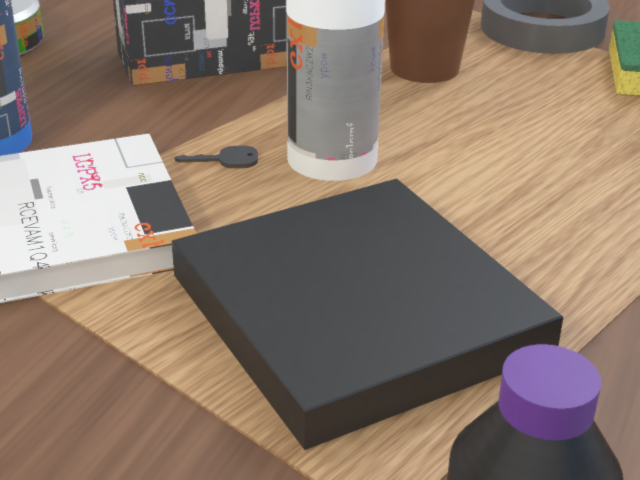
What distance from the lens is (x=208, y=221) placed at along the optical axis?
63.7 centimetres

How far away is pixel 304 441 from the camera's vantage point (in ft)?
1.552

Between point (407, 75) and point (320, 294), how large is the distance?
1.045ft

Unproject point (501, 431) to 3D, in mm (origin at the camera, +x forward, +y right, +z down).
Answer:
(331, 57, 60)

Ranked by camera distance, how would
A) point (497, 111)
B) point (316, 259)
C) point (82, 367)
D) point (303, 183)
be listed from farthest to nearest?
point (497, 111) > point (303, 183) > point (316, 259) > point (82, 367)

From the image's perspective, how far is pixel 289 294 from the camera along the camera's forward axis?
0.534 meters

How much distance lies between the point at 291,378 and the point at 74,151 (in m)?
0.266

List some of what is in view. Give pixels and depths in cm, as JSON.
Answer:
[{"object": "box", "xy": [358, 307], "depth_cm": 52.6}]

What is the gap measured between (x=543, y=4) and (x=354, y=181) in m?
0.345

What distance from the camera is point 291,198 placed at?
66.0 centimetres

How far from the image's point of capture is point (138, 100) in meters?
0.778

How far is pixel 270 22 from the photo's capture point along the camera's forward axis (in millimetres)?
806

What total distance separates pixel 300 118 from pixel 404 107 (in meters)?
0.130

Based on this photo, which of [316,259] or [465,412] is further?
[316,259]

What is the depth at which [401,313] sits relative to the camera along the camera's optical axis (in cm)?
52.2

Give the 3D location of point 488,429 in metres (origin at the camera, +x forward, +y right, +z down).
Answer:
(0.337, 0.054, 0.061)

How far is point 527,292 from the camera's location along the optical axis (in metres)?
0.538

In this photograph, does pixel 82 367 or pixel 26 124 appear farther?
pixel 26 124
